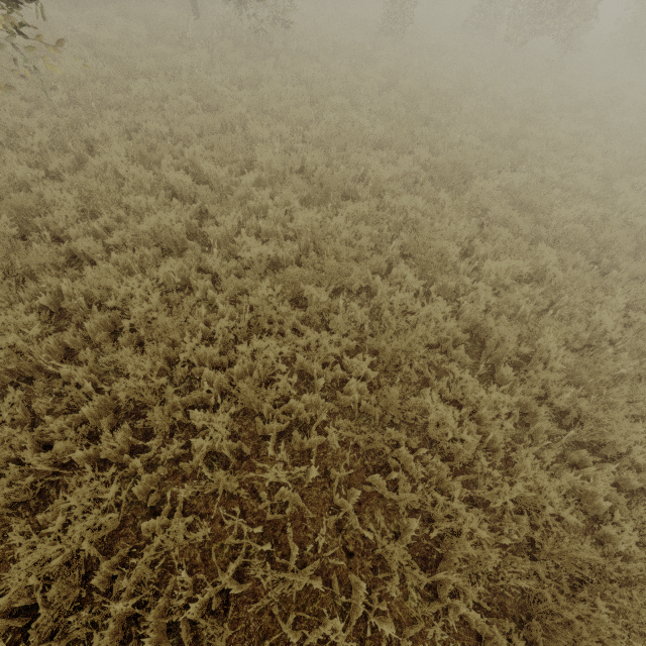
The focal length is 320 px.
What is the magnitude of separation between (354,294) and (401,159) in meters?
3.94

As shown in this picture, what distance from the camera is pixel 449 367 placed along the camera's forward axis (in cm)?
462

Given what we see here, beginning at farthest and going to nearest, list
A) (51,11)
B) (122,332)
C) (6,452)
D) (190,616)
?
1. (51,11)
2. (122,332)
3. (6,452)
4. (190,616)

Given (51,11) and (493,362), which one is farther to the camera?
(51,11)

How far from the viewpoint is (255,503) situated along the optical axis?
11.0 ft

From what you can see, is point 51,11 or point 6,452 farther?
point 51,11

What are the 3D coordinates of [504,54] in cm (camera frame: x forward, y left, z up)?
(1473, -826, 1226)

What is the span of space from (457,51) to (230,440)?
17899mm

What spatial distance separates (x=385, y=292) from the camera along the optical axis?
5.06 meters

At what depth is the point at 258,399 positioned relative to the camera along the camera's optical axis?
377 cm

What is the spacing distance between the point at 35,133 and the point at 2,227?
2724 millimetres

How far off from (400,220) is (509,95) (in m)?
9.73

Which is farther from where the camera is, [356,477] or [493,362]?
[493,362]

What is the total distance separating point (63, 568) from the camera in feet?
8.84

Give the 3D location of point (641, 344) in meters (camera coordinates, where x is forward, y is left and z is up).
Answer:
(4.77, -4.70, -0.32)

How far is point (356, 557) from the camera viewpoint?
318 centimetres

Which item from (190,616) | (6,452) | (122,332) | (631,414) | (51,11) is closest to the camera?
(190,616)

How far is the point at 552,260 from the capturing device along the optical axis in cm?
568

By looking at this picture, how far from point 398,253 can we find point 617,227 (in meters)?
4.64

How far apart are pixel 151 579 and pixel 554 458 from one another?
4530 millimetres

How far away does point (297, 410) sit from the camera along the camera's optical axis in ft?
12.5

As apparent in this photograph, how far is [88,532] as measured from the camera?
2.68m

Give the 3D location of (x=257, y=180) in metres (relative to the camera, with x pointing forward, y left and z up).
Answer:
(6.72, 1.35, 2.97)
